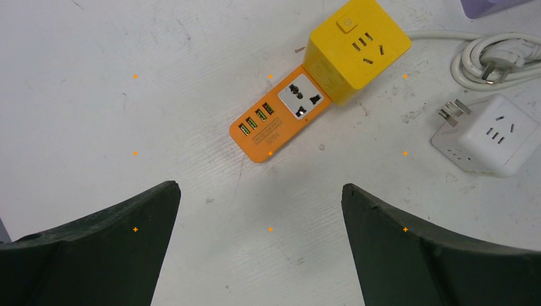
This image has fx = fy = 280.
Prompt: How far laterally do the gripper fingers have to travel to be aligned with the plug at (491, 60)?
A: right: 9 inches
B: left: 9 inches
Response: A

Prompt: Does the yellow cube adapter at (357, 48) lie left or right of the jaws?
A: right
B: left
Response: A

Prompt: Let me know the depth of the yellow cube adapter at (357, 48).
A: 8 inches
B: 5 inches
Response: A

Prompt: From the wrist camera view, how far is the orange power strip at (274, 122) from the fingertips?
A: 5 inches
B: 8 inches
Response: A

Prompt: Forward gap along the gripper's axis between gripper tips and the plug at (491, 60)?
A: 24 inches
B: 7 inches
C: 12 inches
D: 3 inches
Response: B

